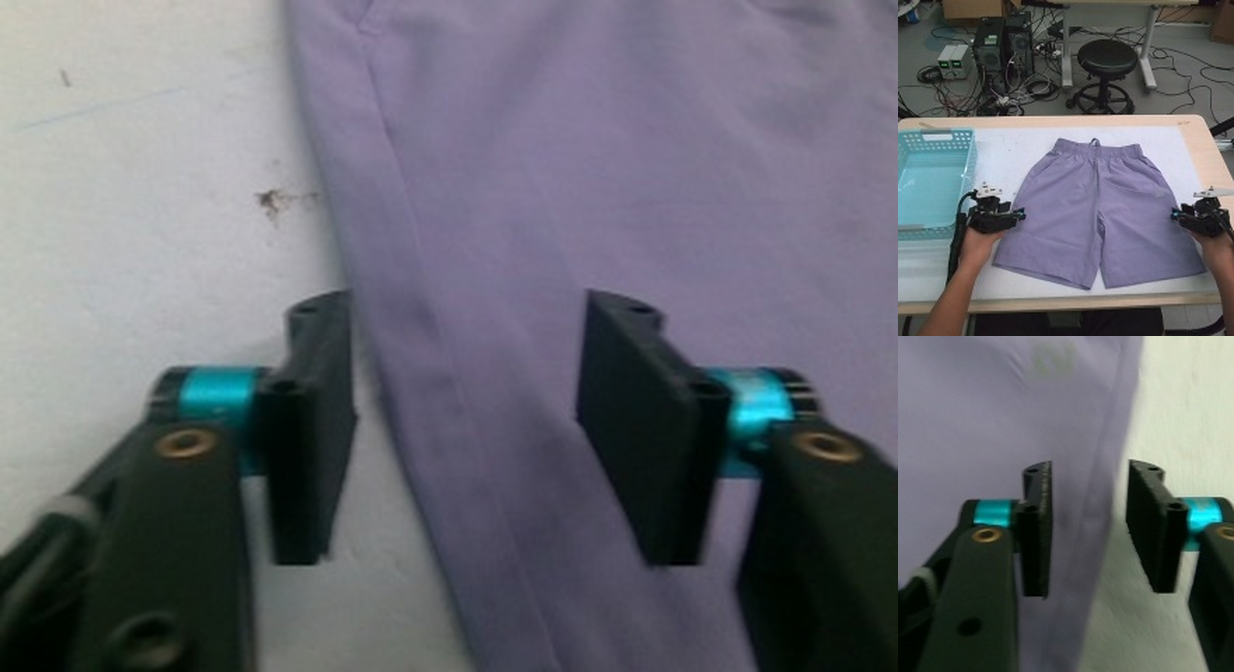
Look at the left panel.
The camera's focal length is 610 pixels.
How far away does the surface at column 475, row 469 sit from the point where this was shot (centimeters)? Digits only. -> 9.4
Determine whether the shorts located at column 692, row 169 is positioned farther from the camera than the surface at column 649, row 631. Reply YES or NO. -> YES
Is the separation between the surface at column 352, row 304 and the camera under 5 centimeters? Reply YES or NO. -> NO
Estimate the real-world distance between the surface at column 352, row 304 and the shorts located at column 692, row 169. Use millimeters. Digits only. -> 103
